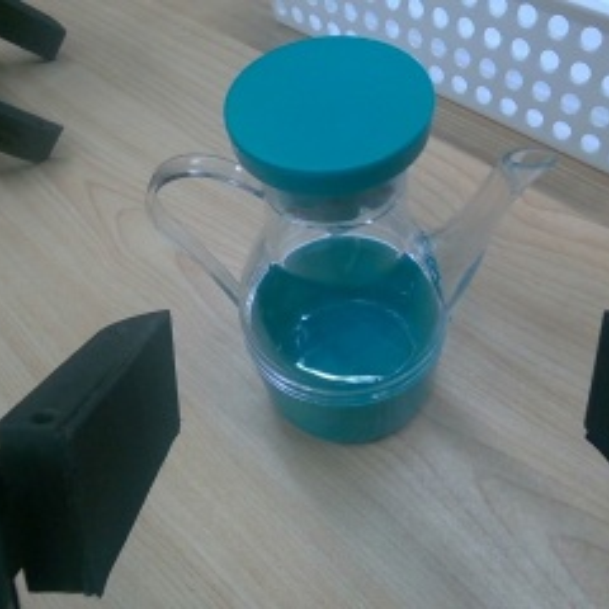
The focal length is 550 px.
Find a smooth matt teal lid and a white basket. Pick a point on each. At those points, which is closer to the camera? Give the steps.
Smooth matt teal lid: at (331, 112), depth ≈ 10.9 cm
White basket: at (559, 77), depth ≈ 23.2 cm
Depths: 10.9 < 23.2
Closer to the camera: smooth matt teal lid
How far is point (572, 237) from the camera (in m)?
0.23
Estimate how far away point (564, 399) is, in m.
0.20
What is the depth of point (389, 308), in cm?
14.4
